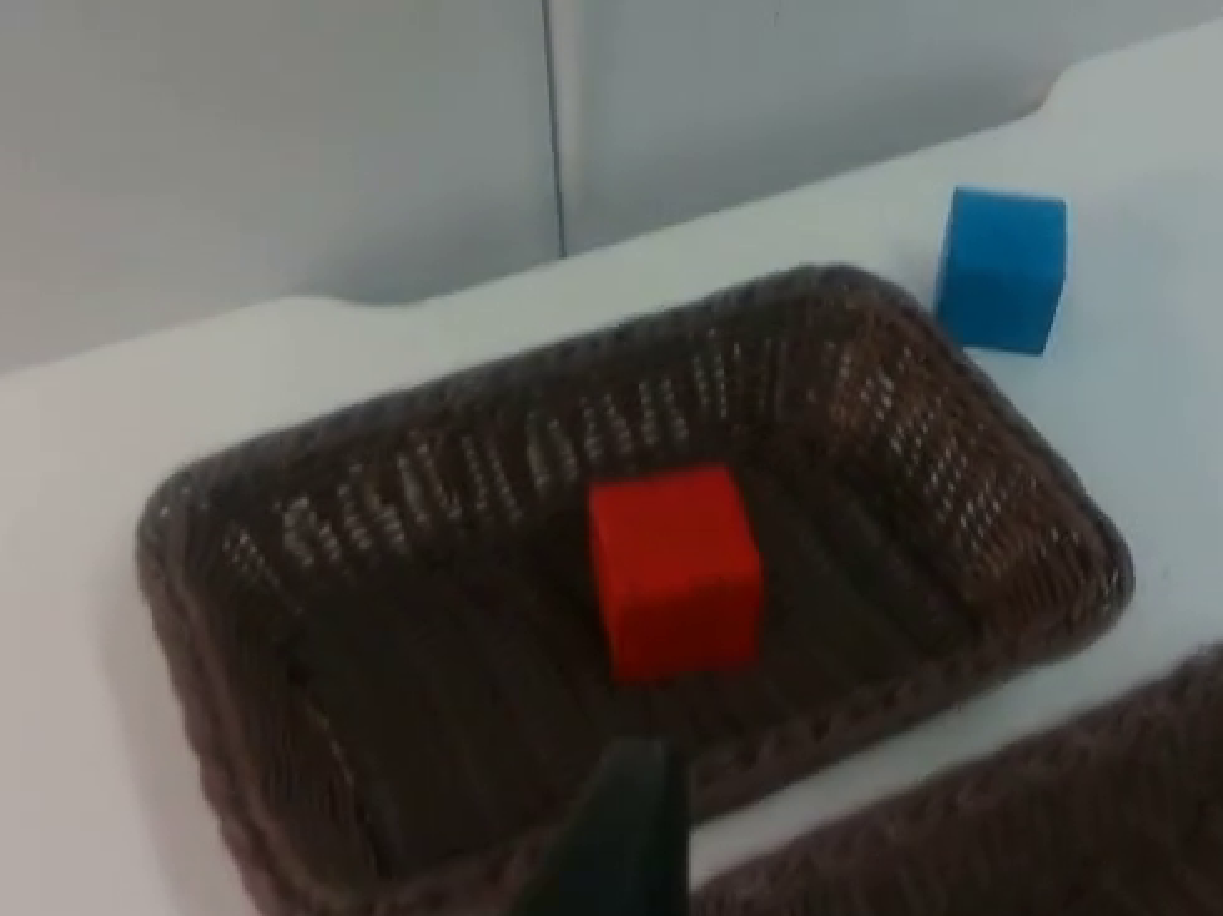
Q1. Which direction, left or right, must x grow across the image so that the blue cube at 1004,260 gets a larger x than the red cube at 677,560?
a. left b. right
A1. b

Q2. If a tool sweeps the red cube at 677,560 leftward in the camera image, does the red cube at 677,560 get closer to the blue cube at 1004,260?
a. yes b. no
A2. b

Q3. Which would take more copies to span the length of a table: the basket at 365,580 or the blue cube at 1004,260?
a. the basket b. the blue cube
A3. b

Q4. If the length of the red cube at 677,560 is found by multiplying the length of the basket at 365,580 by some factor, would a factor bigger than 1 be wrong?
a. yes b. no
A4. a

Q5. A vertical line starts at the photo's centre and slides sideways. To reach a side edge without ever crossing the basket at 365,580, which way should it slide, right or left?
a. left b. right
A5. b

